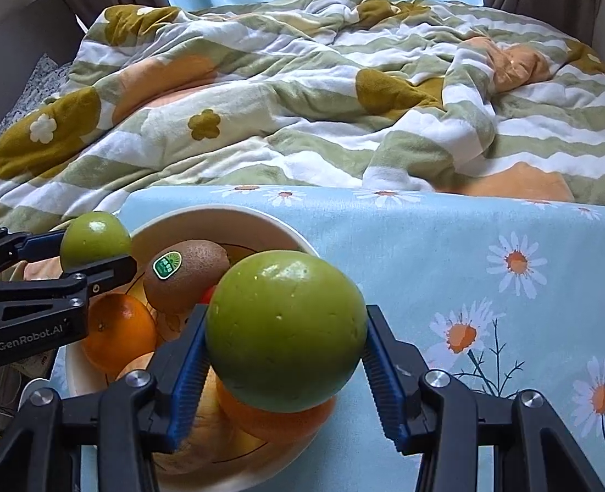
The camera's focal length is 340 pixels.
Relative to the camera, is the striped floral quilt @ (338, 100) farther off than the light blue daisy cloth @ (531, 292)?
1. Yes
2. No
1

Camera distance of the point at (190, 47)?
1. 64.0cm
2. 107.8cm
1

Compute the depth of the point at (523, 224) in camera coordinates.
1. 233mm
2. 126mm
1

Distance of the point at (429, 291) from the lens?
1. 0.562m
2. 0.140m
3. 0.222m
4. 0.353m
3

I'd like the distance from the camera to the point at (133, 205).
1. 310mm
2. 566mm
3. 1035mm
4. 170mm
1

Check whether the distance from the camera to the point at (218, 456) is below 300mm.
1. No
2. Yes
2

